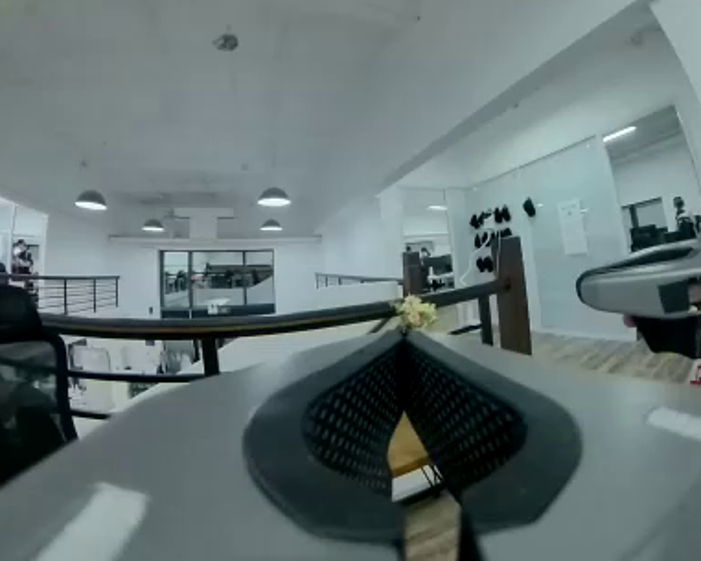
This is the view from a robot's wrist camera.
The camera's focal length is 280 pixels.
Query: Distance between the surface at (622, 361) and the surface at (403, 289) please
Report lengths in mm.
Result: 2365 mm
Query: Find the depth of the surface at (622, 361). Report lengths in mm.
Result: Somewhere near 1949 mm.
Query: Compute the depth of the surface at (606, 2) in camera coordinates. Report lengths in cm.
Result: That's 48.0 cm.
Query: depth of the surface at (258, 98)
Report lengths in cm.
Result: About 311.3 cm.
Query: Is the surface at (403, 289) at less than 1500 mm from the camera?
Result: no
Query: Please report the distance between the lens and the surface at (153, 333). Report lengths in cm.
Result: 105.2 cm, roughly.
